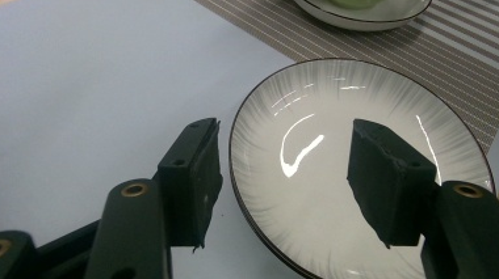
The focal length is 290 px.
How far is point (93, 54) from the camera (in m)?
0.28
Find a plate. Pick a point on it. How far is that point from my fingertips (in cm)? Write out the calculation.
Where the fingertips would meet: pixel (290, 164), depth ≈ 11.4 cm
Plate: pixel (390, 13), depth ≈ 33.6 cm
Forward = object depth - fingertip depth = 33.6 - 11.4 = 22.2 cm
Right of the fingertips ≈ 13.8 cm
Down from the fingertips ≈ -16.4 cm
Straight-line distance = √(forward² + right² + down²) = √(22.2² + 13.8² + (-16.4)²) = 30.9 cm
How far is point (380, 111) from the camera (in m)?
0.25
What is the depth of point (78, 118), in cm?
24.1
